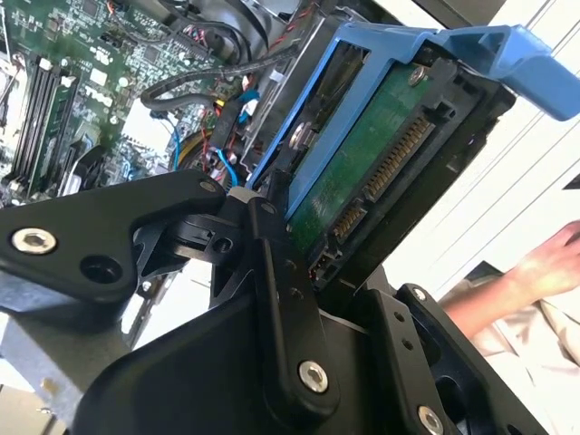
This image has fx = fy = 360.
Prompt: What's the depth of the surface at (271, 365) in this frame, in inches?
Response: About 3 inches.

Prompt: Is the surface at (377, 130) or is the surface at (53, 347) the farther one from the camera?
Response: The surface at (377, 130).

Prompt: Which has the larger depth value, the surface at (36, 175) or the surface at (116, 222)?
Response: The surface at (36, 175).

Prompt: I'm trying to tell which is farther from the camera, the surface at (320, 161) or the surface at (105, 293).
Response: The surface at (320, 161).

Prompt: How far would I have to move to get from the surface at (320, 161) to the surface at (377, 130) in a straight line, in inches?
Response: About 1 inch.

Prompt: dist the surface at (36, 175) to the surface at (105, 293), in inches?
Response: About 15 inches.

Prompt: how far between the surface at (271, 365) and the surface at (116, 222)
Answer in inches.
Response: About 2 inches.

